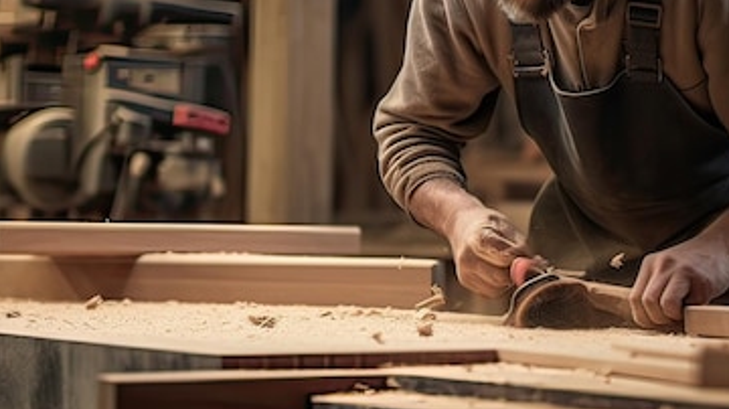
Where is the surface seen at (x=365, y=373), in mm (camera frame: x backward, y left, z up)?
(-2394, -1, -224)

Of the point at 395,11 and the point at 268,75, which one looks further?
the point at 395,11

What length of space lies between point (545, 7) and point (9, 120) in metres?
3.24

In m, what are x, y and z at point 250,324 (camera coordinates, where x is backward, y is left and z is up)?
(-3.09, 0.20, -0.21)

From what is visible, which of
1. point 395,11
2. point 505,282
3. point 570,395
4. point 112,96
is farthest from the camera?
point 395,11

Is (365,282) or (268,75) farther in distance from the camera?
(268,75)

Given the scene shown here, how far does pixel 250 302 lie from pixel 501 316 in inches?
24.1

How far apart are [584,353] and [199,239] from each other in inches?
66.8

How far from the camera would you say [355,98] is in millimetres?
10927

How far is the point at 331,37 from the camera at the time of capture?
255 inches

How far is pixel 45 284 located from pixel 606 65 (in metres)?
1.28

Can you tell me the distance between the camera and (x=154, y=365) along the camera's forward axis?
2.48 metres

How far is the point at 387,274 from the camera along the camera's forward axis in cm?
362

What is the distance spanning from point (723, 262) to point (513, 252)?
391 mm

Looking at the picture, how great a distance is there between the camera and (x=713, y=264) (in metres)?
3.23

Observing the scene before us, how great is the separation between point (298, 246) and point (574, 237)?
2.08 ft

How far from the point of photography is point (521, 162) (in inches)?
375

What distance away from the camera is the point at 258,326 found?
304 cm

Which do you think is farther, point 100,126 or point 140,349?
point 100,126

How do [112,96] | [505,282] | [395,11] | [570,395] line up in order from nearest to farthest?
[570,395], [505,282], [112,96], [395,11]

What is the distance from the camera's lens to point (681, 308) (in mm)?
3067

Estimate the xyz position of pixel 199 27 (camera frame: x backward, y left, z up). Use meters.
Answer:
(-6.48, 0.59, 0.64)

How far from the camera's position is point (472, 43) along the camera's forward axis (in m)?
3.88
